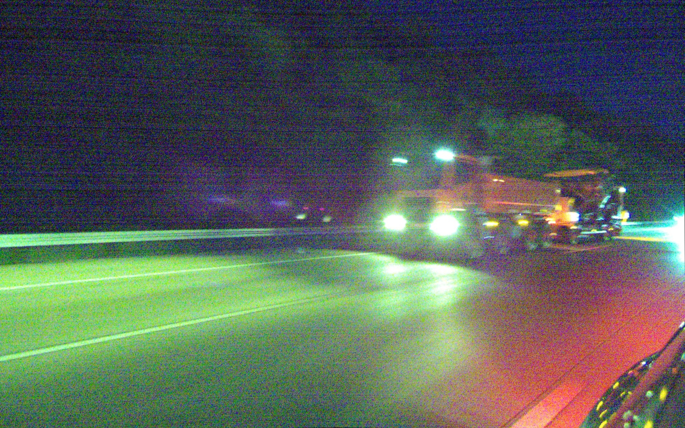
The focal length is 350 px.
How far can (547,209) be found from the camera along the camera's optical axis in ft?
49.2

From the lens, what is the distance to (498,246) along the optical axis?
12338mm

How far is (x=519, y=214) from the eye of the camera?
13.5m

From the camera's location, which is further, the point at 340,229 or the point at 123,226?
the point at 340,229

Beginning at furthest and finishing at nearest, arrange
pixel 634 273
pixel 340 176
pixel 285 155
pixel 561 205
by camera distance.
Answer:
pixel 340 176
pixel 285 155
pixel 561 205
pixel 634 273

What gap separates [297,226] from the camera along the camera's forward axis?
58.8 ft

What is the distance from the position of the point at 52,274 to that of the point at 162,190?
8139mm

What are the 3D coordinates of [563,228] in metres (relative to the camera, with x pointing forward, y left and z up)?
(17.72, -11.28, -0.89)

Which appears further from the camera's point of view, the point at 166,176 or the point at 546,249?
the point at 166,176

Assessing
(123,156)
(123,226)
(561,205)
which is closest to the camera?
(123,226)

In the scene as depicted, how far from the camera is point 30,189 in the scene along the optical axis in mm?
11315

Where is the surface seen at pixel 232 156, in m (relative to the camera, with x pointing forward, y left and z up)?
(19.18, 5.71, 2.81)

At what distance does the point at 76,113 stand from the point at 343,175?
14579 mm

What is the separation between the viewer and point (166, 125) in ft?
57.5

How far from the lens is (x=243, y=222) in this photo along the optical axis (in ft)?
53.5

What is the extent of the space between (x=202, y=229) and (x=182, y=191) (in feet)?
7.31

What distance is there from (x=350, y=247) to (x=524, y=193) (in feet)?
22.5

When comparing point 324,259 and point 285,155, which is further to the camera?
point 285,155

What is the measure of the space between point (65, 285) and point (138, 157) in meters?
9.93

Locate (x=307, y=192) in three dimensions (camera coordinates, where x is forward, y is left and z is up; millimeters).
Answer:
(20566, 1797, 983)

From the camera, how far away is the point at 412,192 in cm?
1188

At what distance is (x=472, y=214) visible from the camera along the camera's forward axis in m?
11.2

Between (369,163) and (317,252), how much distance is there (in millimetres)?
14364
